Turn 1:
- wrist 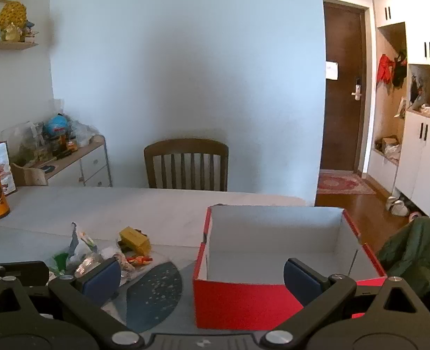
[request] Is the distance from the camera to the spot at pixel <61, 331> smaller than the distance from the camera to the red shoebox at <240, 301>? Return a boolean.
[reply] true
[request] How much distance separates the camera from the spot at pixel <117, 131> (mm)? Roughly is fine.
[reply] 1404 mm
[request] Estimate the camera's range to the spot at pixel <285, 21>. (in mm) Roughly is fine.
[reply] 1157 mm
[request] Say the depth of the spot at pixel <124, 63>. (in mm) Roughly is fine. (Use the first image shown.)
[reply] 1262 mm
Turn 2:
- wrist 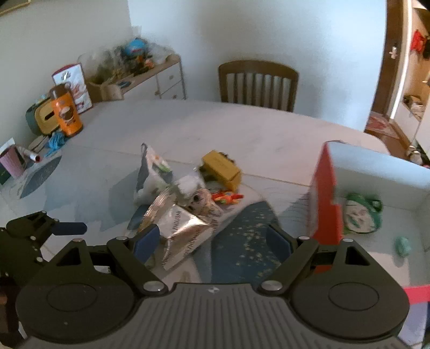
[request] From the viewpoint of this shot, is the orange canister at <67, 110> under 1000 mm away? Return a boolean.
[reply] true
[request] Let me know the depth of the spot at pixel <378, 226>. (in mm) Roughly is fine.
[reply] 225 mm
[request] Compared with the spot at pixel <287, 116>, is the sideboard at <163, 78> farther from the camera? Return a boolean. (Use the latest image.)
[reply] true
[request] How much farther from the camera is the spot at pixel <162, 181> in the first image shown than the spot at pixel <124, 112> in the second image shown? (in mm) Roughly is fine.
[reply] 786 mm
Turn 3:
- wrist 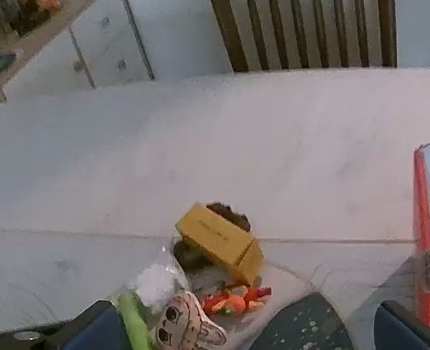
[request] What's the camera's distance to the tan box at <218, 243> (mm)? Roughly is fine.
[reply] 378 mm
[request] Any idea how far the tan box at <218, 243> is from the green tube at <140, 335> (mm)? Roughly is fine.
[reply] 93 mm
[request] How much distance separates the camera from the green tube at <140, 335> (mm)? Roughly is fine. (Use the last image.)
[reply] 356 mm
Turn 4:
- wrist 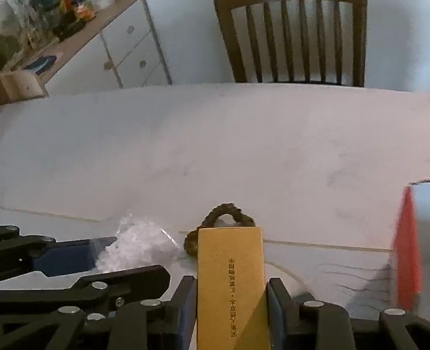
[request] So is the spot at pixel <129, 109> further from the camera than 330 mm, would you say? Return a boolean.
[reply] true
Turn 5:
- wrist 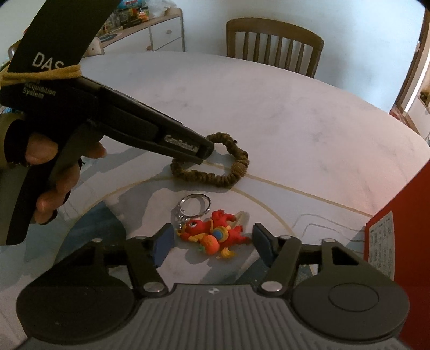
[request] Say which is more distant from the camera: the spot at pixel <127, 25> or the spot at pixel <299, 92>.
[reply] the spot at pixel <127, 25>
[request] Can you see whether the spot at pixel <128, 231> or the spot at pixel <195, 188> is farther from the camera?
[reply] the spot at pixel <195, 188>
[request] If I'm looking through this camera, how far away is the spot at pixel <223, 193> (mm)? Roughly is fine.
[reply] 174 mm
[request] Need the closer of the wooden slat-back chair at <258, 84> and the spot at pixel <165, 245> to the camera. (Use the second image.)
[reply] the spot at pixel <165, 245>
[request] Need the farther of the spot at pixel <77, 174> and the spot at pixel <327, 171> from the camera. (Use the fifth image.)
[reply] the spot at pixel <327, 171>
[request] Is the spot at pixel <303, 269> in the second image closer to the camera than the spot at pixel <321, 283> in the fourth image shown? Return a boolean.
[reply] true
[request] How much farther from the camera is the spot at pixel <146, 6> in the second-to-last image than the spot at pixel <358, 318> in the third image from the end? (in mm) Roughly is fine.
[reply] 834 mm
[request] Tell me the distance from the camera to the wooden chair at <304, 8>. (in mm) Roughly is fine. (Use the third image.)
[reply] 1122 mm
